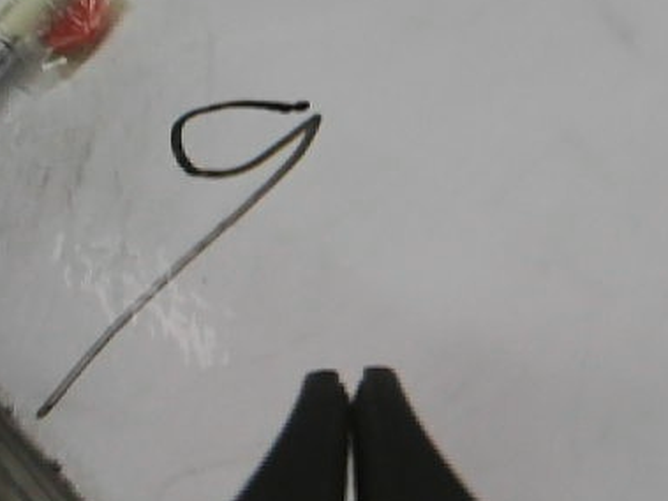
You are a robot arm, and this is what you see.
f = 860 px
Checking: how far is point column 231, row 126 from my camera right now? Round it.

0.29 m.

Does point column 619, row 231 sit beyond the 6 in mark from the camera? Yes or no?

Yes.

